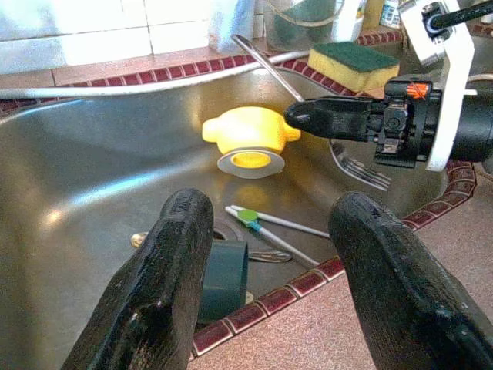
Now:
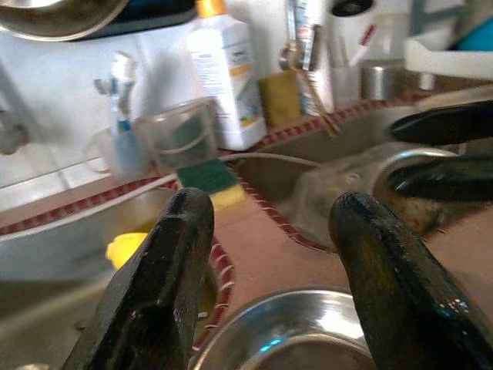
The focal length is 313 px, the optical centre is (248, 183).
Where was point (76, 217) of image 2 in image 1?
[190, 81]
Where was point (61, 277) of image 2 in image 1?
[151, 151]
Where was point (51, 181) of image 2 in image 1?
[139, 38]
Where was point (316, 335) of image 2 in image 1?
out of view
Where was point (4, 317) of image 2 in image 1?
[92, 187]
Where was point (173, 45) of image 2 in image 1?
out of view
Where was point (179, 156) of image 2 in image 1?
[310, 31]
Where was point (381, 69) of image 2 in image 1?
out of view
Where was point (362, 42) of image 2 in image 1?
out of view
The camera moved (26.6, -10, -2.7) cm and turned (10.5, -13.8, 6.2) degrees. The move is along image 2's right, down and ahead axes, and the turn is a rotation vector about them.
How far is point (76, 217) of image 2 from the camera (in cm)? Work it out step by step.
In image 1: (190, 81)
Lens distortion: small
Without the rotation = (190, 81) rotated by (-10.5, 13.8, -6.2) degrees = (260, 145)
Disparity in x = 260 - 76 = 184 px
Pixels from centre = 260 - 248 = 12 px
Depth = (focal length · move right - pixels from centre · move ahead) / disparity = (313 · 26.6 - 12 · (-2.7)) / 184 = (8325.8 - (-32.4)) / 184 = 8358.2 / 184 = 45.4 cm
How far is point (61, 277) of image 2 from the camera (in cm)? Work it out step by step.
In image 1: (151, 151)
Lens distortion: small
Without the rotation = (151, 151) rotated by (-10.5, 13.8, -6.2) degrees = (230, 215)
Disparity in x = 230 - 61 = 169 px
Pixels from centre = 230 - 248 = -18 px
Depth = (focal length · move right - pixels from centre · move ahead) / disparity = (313 · 26.6 - (-18) · (-2.7)) / 169 = (8325.8 - 48.6) / 169 = 8277.2 / 169 = 49.0 cm
